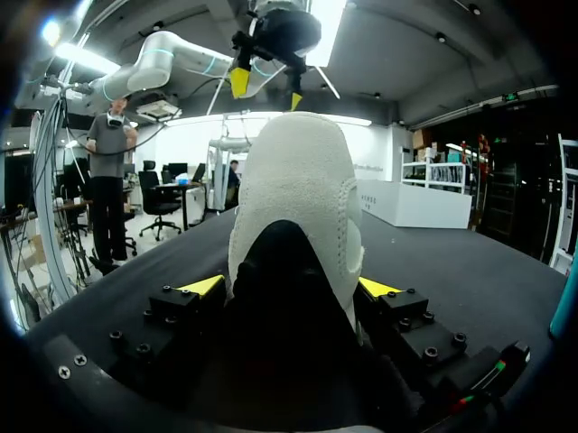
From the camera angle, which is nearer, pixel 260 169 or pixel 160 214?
pixel 260 169

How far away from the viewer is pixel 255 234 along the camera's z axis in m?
0.081

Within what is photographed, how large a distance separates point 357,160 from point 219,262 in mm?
4881

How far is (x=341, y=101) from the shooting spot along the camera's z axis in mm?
4247

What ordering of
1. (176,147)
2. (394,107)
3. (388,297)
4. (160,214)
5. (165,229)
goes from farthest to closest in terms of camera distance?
(176,147) → (394,107) → (165,229) → (160,214) → (388,297)

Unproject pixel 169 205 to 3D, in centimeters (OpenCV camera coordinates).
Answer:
(-178.6, -11.5, 241.7)

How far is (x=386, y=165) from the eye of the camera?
450.4cm

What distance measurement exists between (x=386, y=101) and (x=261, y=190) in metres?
5.752

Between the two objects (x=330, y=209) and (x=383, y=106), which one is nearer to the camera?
(x=330, y=209)

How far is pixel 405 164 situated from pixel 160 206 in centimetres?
522.4

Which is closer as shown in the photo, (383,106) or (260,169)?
(260,169)

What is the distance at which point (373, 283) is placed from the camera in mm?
96

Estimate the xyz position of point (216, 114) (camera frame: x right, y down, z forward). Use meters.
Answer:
(-2.021, -2.695, 4.433)

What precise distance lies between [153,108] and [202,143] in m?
1.770

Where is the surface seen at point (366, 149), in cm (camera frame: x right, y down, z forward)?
(195.2, -164.7, 447.9)

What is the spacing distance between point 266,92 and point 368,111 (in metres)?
2.680

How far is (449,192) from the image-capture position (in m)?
0.371

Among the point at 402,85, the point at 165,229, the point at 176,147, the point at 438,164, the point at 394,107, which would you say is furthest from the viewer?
the point at 176,147

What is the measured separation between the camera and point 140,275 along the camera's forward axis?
136mm

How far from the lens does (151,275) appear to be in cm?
14.1

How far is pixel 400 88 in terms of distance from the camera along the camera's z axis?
10.571 feet

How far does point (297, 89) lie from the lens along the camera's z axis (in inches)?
10.59

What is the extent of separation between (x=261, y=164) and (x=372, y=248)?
227 millimetres
